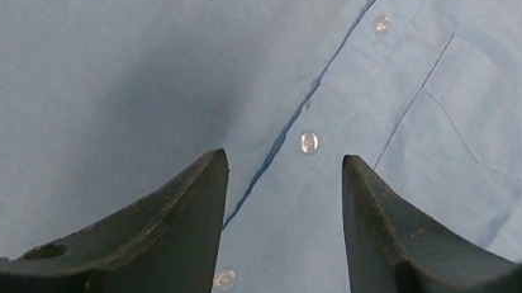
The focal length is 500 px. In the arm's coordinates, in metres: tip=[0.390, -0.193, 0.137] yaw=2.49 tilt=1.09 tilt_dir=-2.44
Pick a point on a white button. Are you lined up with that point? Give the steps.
White button: at (308, 141)
Where the gripper would land if it went straight down: (204, 175)
Offset right in the image ≈ 0.059 m
Offset up in the image ≈ 0.020 m
Image right, in the arm's axes = (cos(yaw), sin(yaw)) = (cos(2.49), sin(2.49)) = (-0.795, 0.606)
Image up, in the arm's axes = (-sin(yaw), cos(yaw)) = (-0.606, -0.795)
Move = offset right * image right + offset up * image up = 0.059 * (-0.795, 0.606) + 0.020 * (-0.606, -0.795) = (-0.059, 0.020) m
Goal = tip + move = (0.390, -0.193) + (-0.059, 0.020) = (0.331, -0.173) m
Distance to move = sqrt((-0.059)^2 + 0.020^2) = 0.062 m
Lined up (within 0.02 m)? 0.062 >= 0.02, so no
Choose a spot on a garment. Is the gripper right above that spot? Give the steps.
Garment: at (449, 29)
Where the gripper would land if it went straight down: (204, 175)
Offset right in the image ≈ 0.153 m
Offset up in the image ≈ 0.096 m
Image right, in the arm's axes = (cos(yaw), sin(yaw)) = (cos(2.49), sin(2.49)) = (-0.795, 0.606)
Image up, in the arm's axes = (-sin(yaw), cos(yaw)) = (-0.606, -0.795)
Move = offset right * image right + offset up * image up = 0.153 * (-0.795, 0.606) + 0.096 * (-0.606, -0.795) = (-0.180, 0.016) m
Goal = tip + move = (0.390, -0.193) + (-0.180, 0.016) = (0.210, -0.177) m
Distance to move = sqrt((-0.180)^2 + 0.016^2) = 0.181 m
Lined up (within 0.02 m)? 0.181 >= 0.02, so no
